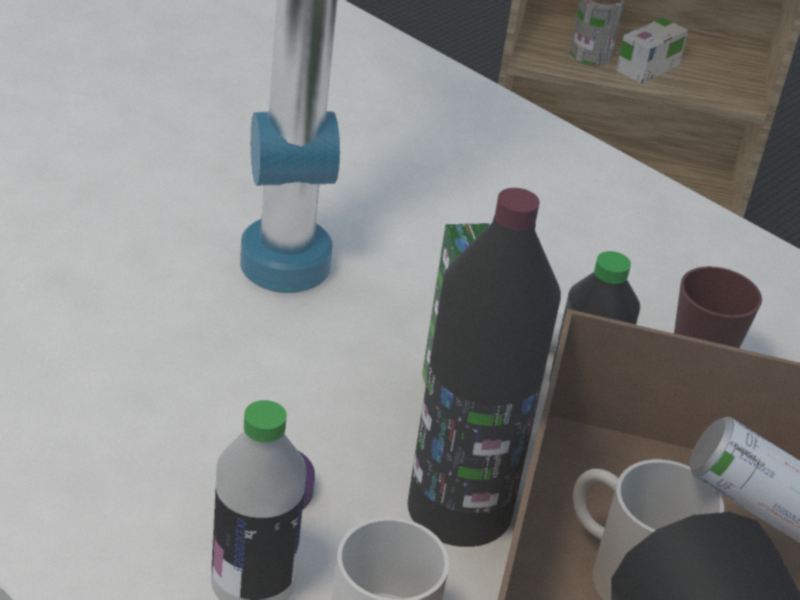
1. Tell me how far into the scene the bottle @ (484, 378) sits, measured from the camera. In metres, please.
1.12m
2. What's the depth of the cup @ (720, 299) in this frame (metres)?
1.42m
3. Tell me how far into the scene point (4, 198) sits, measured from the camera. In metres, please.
1.54m
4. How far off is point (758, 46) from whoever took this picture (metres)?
3.06m
